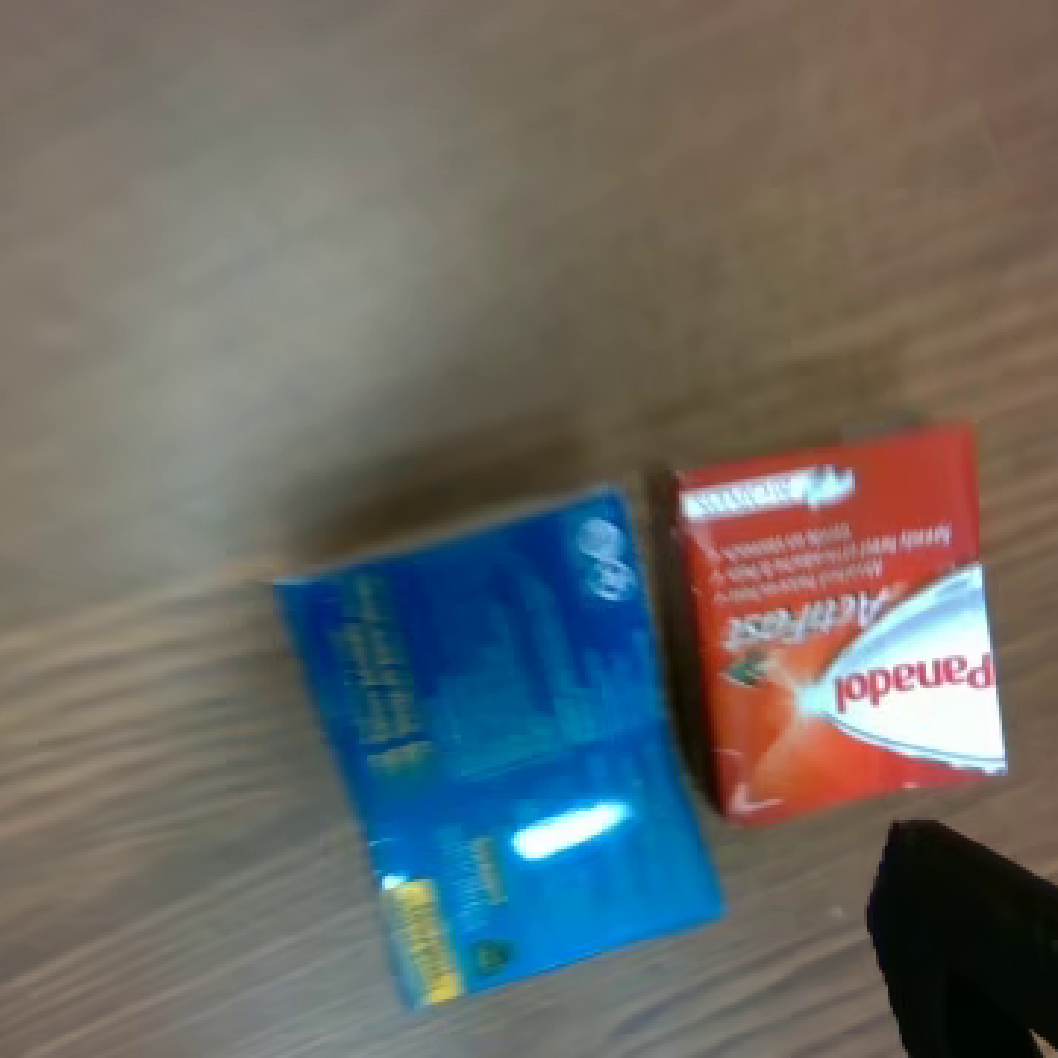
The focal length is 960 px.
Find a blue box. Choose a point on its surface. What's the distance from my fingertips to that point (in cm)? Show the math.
Where the fingertips would meet: at (404, 875), depth ≈ 9.5 cm
Blue box: at (477, 636), depth ≈ 21.4 cm
Forward = object depth − fingertip depth = 21.4 − 9.5 = 11.9 cm
Right of the fingertips ≈ 1.6 cm
Down from the fingertips ≈ -1.0 cm
Total distance = √(forward² + right² + down²) = √(11.9² + 1.6² + (-1.0)²) = 12.0 cm
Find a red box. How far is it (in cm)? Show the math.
Pixel: (830, 530)
Opposite edges: (820, 450), (871, 796)
Size in pixels = √((871 − 820)² + (796 − 450)²) = 350 px
Physical size ≈ 8.4 cm
Depth = focal length × physical size ÷ size in pixels = 960 × 8.4 ÷ 350 = 23.0 cm
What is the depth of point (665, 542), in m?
0.244
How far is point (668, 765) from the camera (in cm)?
22.1
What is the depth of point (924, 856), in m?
0.086
